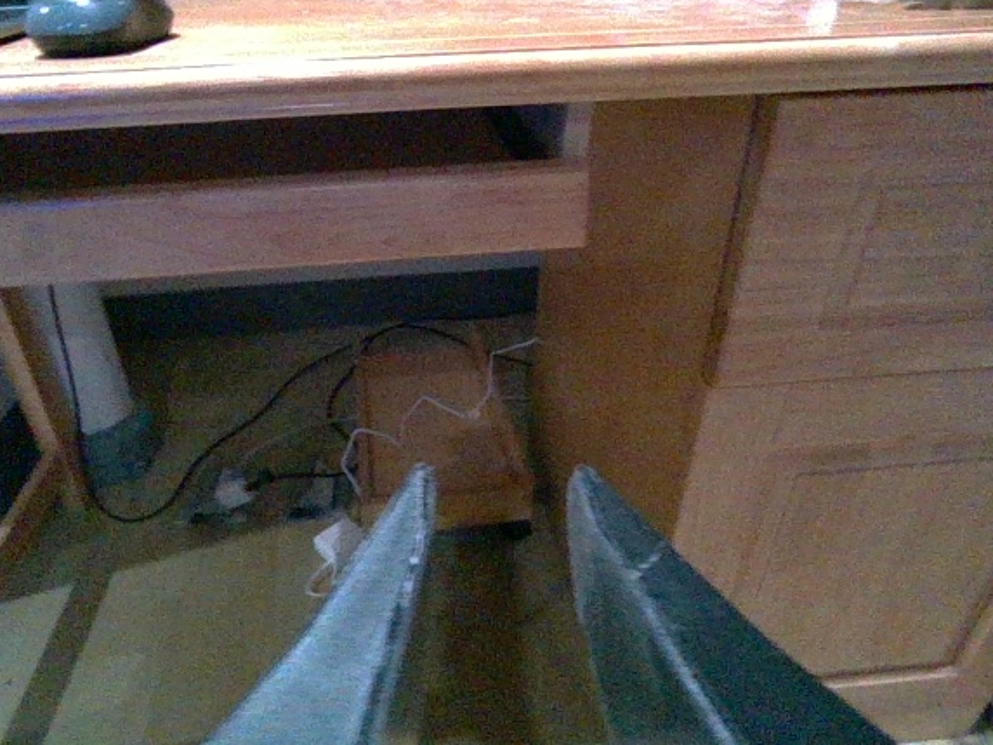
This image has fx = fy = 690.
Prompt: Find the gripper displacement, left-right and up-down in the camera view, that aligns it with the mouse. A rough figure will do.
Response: 20 centimetres to the left and 4 centimetres up should do it.

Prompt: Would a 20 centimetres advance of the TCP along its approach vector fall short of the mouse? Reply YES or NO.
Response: YES

